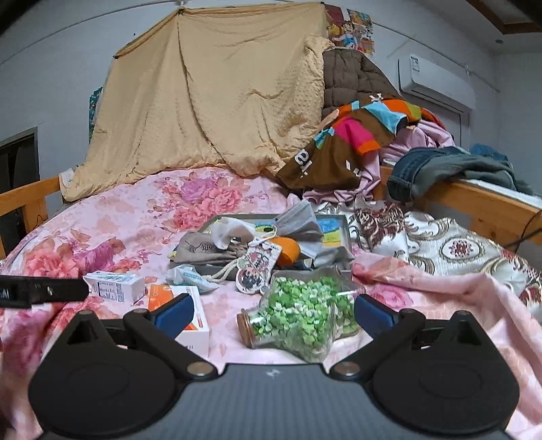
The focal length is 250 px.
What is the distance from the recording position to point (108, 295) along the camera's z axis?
0.352m

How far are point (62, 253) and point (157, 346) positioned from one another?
50.6cm

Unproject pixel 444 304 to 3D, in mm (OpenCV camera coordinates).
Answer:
(240, 97, 285)

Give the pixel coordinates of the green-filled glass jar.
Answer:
(298, 315)

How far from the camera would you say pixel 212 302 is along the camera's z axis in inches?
15.20

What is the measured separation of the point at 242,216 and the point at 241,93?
30.71 inches

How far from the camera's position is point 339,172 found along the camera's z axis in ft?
2.305

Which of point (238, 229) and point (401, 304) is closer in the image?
point (401, 304)

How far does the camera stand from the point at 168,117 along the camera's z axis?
3.222 feet

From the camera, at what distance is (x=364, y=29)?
1.210 m

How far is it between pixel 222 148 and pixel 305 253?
2.233 feet

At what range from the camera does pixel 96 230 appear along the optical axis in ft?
1.713

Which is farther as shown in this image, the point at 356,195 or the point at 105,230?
the point at 356,195

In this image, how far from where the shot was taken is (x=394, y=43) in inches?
50.83

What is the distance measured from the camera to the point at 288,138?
0.949 meters

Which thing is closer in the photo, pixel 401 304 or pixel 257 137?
pixel 401 304

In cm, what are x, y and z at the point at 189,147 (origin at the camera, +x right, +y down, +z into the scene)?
(-34.5, -36.4, 95.0)

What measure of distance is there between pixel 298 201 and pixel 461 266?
573 millimetres
